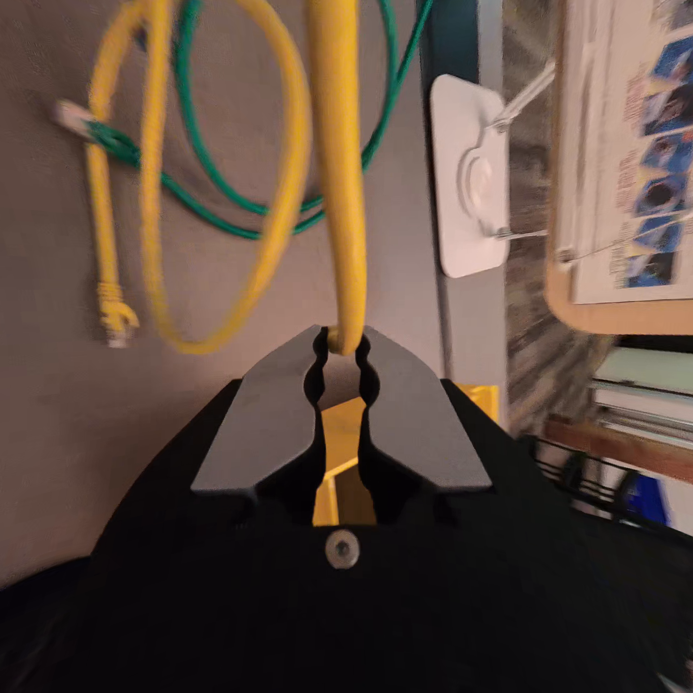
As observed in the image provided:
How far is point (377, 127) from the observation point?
28.2cm

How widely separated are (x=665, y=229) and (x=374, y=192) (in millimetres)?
243

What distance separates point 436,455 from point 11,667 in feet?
0.91

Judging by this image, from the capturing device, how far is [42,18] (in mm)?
152

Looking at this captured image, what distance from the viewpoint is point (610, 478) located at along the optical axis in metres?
3.78

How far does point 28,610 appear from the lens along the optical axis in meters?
0.17

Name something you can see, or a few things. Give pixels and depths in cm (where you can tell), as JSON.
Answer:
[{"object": "white stand", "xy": [470, 175], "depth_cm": 36.9}, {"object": "yellow cord", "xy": [340, 169]}, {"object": "green cord", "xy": [222, 186]}]

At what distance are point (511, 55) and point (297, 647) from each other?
8.359ft

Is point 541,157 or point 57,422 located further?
point 541,157

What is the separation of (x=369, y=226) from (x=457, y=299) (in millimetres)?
180

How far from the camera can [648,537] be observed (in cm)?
58.6

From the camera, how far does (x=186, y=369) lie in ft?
0.70

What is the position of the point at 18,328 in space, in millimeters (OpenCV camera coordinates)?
(-182, -10, 162)

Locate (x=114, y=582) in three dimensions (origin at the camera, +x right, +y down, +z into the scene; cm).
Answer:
(-3.9, 4.0, 4.9)

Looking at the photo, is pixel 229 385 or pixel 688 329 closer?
pixel 229 385

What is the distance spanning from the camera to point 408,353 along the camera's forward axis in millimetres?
109

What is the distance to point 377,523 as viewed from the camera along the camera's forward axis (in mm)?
255
